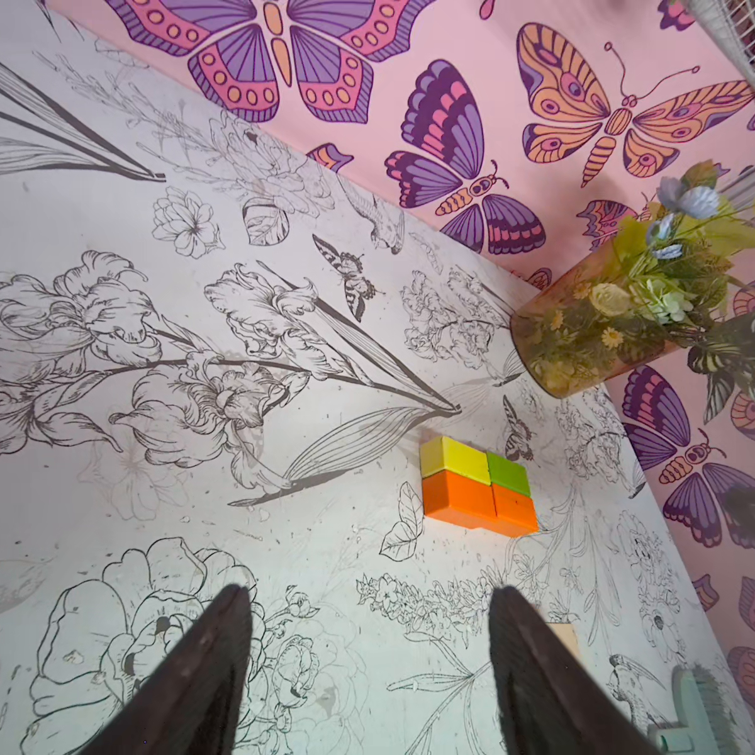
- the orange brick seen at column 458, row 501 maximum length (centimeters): 6.6
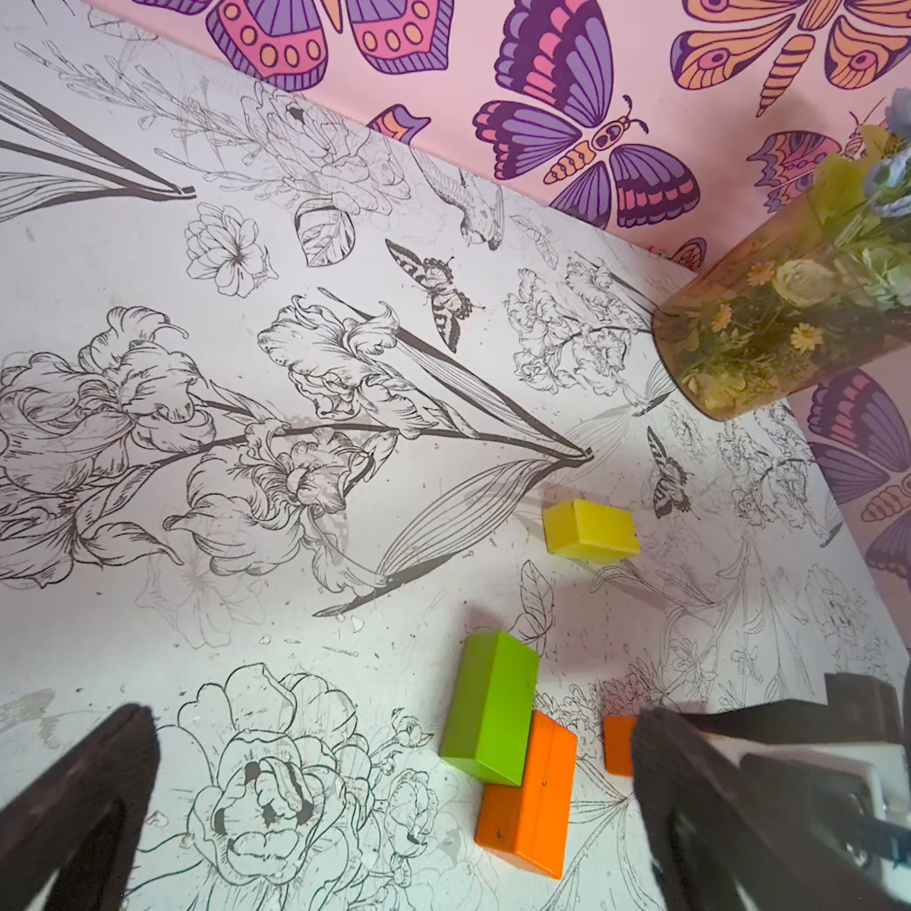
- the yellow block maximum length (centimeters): 6.6
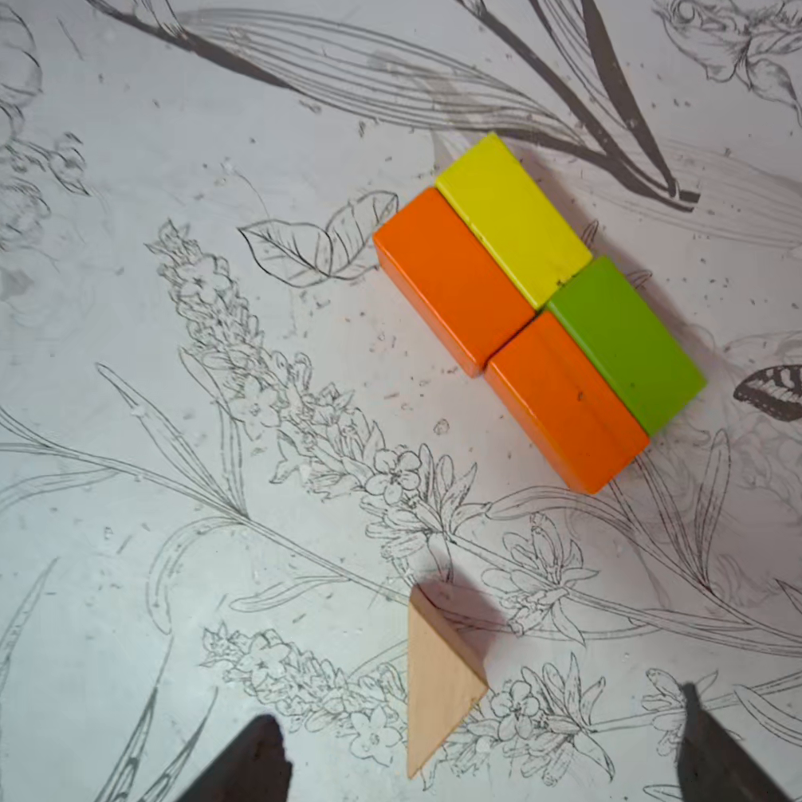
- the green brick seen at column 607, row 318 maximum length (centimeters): 6.1
